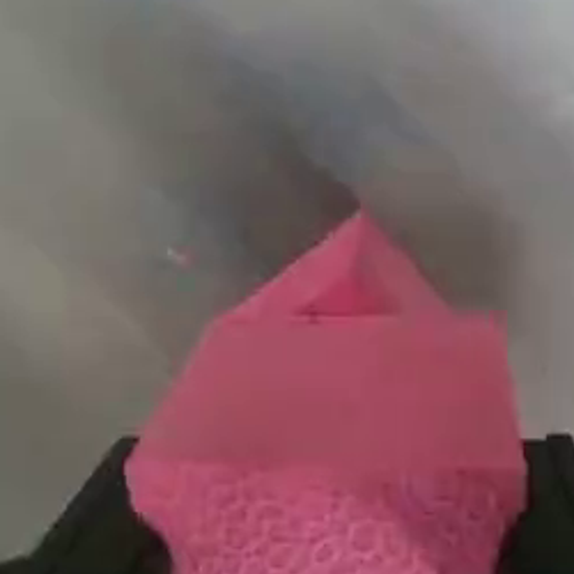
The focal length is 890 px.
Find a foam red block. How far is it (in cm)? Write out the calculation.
Position in the image: (272, 478)
Opposite edges: (127, 472), (524, 472)
Size in the image = 524 − 127 = 397 px
Real size ≈ 5.2 cm
Depth = focal length × real size ÷ size in the image = 890 × 5.2 ÷ 397 = 11.7 cm
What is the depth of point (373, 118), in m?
0.244
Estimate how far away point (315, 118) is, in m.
0.244
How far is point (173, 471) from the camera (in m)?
0.116
